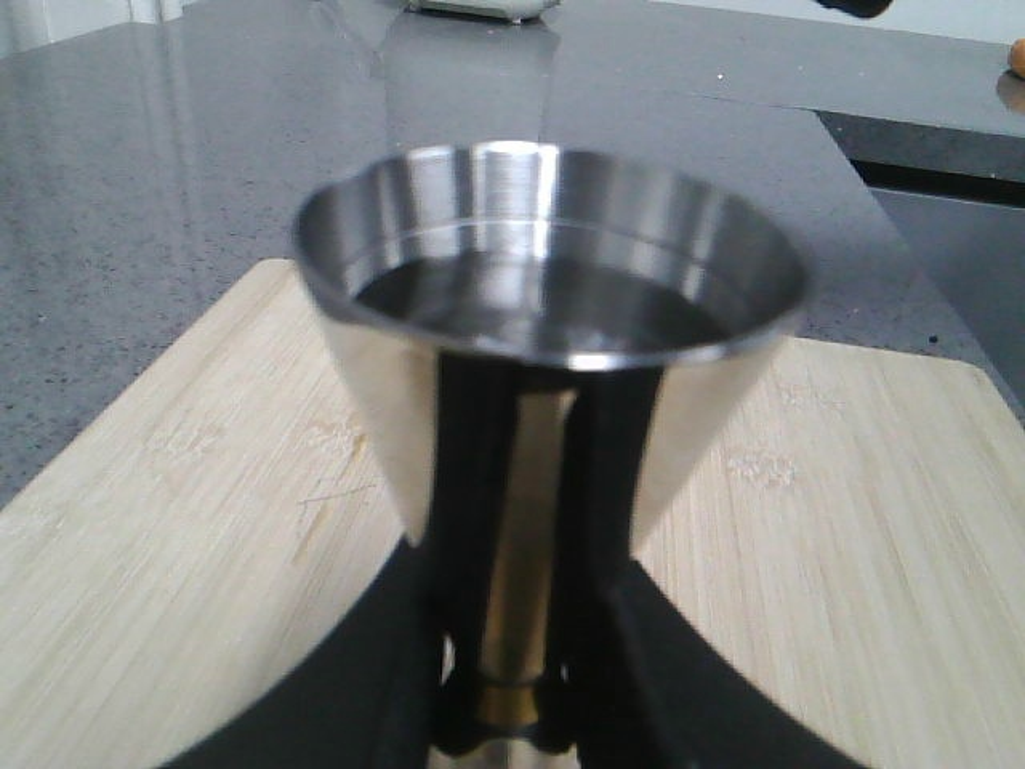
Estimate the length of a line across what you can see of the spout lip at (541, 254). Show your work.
Physical size ≈ 4.9 cm
Endpoints: (296, 216), (807, 297)
Size in the image = √((807 − 296)² + (297 − 216)²) = 517 px
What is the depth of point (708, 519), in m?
0.210
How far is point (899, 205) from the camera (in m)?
0.743
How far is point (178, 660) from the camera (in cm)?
16.0
